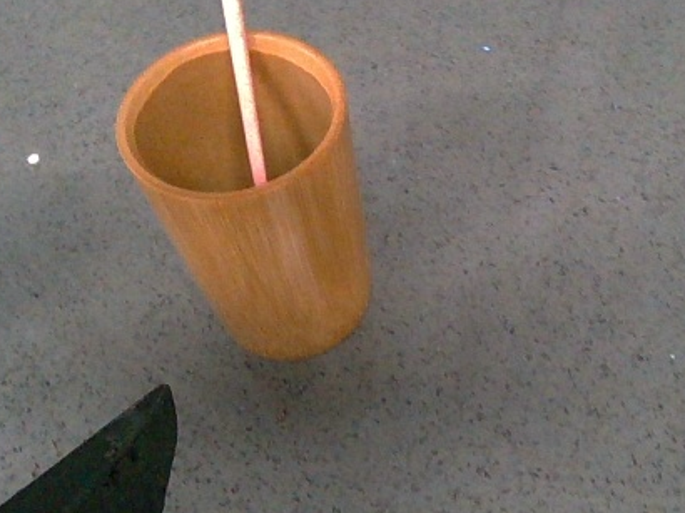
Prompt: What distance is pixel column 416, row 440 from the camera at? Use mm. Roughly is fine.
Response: approximately 294 mm

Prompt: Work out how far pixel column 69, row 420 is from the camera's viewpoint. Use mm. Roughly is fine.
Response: approximately 315 mm

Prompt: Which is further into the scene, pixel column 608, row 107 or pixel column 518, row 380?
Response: pixel column 608, row 107

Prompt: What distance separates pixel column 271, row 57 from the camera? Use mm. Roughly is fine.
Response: approximately 253 mm

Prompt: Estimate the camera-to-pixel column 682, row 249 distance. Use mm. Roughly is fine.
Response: approximately 332 mm

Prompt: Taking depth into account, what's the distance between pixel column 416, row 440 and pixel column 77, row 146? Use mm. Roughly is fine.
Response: approximately 270 mm

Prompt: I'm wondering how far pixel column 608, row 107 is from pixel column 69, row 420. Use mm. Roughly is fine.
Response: approximately 339 mm

